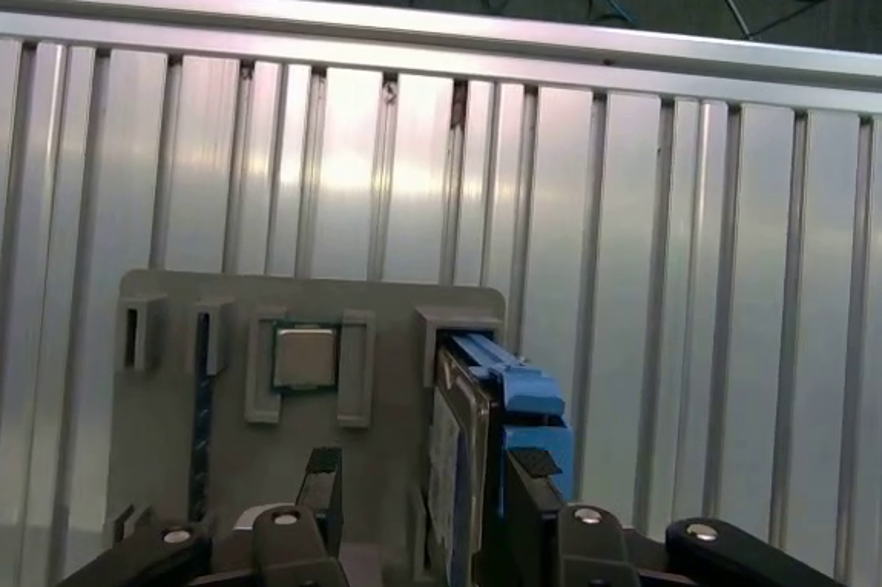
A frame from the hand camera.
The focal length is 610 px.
Teleop here, how wide is the small square chip so I can set the jaws?
~3.1 centimeters
I'd like the distance from the camera to the small square chip.
~31.7 centimeters
